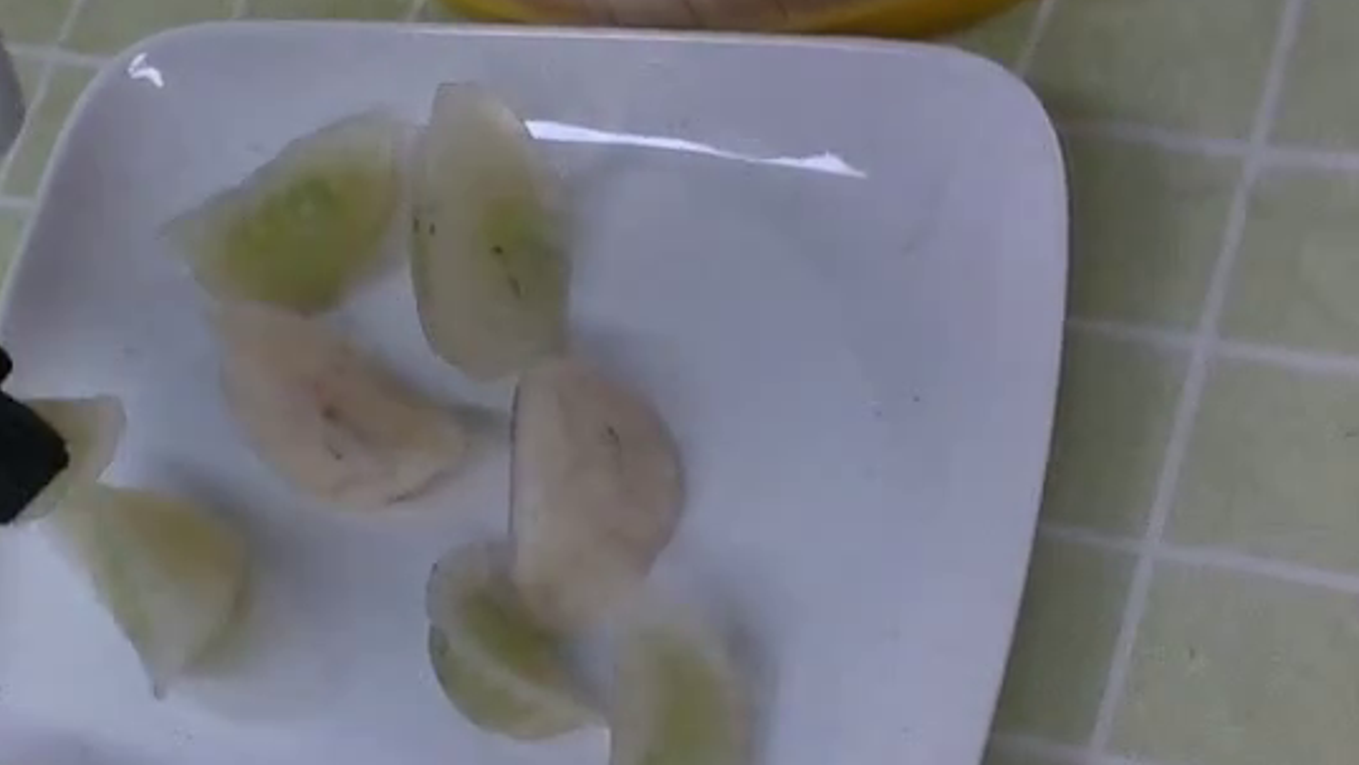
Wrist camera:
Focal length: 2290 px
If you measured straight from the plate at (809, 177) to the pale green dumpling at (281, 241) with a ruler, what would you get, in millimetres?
Somewhere around 113 millimetres.
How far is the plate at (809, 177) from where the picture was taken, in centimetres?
45.1 centimetres.
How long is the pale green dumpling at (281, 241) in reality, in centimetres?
That's around 5.0 centimetres.
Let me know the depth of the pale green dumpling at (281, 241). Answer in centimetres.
48.4 centimetres from the camera.
